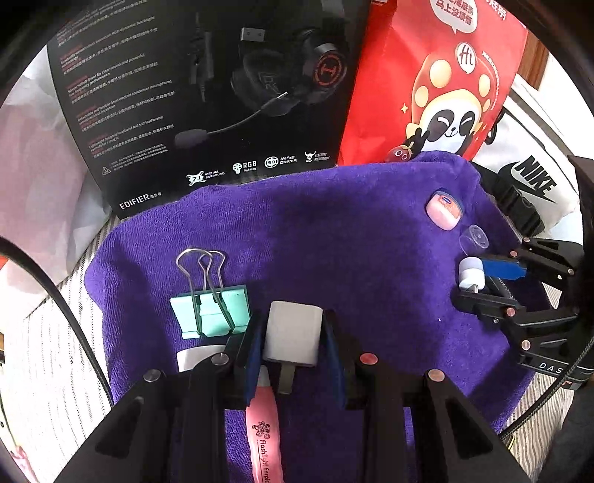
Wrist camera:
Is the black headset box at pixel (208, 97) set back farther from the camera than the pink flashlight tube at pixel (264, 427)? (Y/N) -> Y.
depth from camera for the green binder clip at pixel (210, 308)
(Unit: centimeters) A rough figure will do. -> Approximately 11 centimeters.
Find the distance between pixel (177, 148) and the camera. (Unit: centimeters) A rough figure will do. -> Approximately 13 centimeters.
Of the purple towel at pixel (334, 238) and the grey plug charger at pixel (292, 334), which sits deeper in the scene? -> The purple towel.
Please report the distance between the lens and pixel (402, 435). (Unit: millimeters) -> Approximately 41 millimeters.
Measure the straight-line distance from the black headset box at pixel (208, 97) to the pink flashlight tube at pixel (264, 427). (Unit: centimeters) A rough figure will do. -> Approximately 19 centimeters.
